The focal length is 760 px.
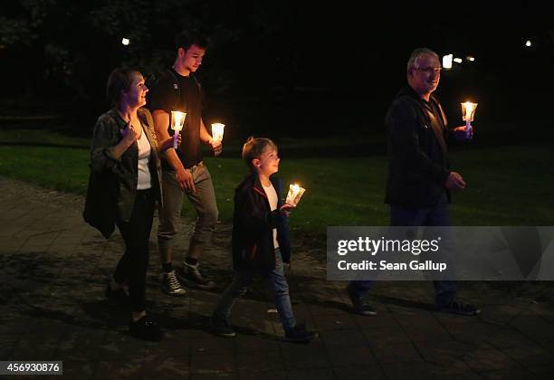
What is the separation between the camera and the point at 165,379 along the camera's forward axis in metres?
4.57

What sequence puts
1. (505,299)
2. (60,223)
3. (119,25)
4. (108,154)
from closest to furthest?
1. (108,154)
2. (505,299)
3. (60,223)
4. (119,25)

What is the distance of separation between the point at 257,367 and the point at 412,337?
118 cm

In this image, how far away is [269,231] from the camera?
505 centimetres

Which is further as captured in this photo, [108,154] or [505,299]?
[505,299]

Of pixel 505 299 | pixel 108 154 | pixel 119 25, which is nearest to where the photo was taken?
pixel 108 154

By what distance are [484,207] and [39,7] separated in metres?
14.8

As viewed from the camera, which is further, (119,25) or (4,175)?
(119,25)

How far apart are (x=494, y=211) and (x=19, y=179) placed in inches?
301

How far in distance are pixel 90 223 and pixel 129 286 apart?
53 centimetres

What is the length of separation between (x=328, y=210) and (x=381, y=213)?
30.9 inches

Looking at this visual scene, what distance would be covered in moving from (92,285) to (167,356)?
6.07ft

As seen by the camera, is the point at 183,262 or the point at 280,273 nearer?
the point at 280,273

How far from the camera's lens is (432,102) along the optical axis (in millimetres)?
5832

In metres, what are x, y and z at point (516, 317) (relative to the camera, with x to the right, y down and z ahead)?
(1.82, 0.97, 5.76)

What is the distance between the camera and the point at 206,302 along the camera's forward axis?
239 inches

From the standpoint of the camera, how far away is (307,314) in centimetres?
582

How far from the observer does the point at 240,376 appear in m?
4.63

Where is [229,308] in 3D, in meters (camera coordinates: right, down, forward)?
(-0.33, 0.83, 5.30)

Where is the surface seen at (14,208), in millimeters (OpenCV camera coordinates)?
(-3453, 244, 9969)

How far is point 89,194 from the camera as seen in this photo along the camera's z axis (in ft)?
17.5

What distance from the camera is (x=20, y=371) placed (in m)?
4.68

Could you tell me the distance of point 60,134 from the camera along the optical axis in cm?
2714
